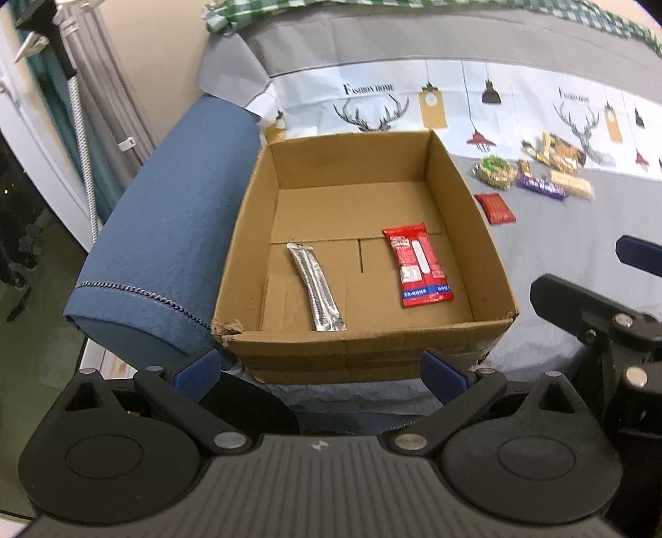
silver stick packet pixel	column 317, row 288
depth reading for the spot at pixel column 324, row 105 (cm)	66
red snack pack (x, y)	column 418, row 265
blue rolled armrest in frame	1
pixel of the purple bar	column 542, row 187
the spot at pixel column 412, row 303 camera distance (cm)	36
